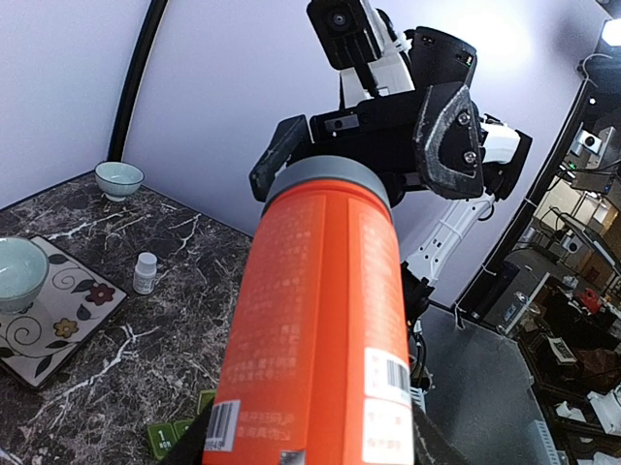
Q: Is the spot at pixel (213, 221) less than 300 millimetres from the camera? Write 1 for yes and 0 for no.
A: 0
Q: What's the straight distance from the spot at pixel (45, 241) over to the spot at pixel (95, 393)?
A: 278 millimetres.
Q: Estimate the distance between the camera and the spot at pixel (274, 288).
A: 81 millimetres.
